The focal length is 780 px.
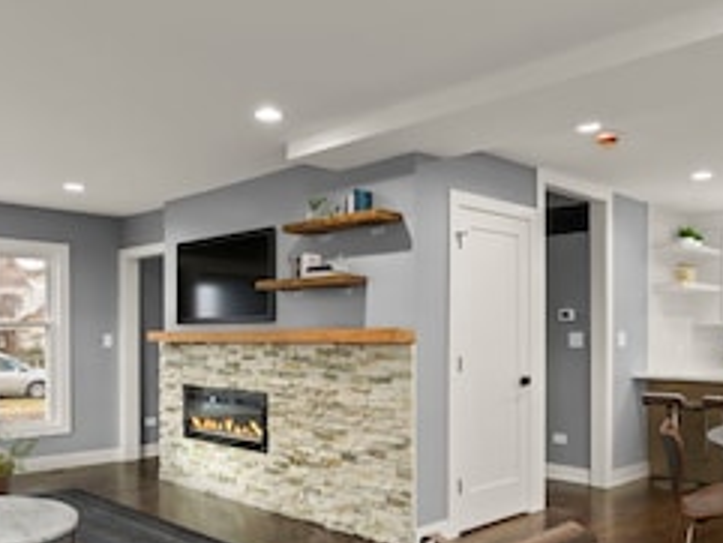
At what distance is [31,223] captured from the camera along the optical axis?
7.62 meters

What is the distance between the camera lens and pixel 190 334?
646 centimetres

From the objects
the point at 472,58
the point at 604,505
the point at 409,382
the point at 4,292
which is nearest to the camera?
the point at 472,58

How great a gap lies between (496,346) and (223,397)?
2.28m

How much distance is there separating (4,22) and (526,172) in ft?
11.0

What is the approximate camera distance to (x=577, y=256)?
6544mm

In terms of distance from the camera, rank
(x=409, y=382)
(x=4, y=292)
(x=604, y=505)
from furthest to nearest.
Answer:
(x=4, y=292)
(x=604, y=505)
(x=409, y=382)

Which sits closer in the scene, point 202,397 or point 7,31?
point 7,31

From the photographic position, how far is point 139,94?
4143 millimetres

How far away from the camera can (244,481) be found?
5847 mm

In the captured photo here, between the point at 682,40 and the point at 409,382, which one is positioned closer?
the point at 682,40

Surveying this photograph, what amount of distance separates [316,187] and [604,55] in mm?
2709

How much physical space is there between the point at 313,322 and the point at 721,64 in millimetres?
3202

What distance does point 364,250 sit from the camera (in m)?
5.10

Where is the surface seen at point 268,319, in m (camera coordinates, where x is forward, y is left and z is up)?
(5.87, 0.66, -0.38)

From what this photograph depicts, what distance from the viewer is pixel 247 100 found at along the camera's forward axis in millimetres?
4180

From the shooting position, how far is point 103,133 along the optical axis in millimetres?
4915

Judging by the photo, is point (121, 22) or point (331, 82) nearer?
point (121, 22)

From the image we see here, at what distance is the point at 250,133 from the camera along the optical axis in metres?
4.82

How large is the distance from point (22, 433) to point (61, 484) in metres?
0.96

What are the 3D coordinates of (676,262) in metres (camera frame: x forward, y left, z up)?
(7.28, -3.03, 0.06)

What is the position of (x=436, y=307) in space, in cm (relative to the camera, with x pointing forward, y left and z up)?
(473, -48, -24)

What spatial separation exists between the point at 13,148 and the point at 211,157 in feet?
4.07
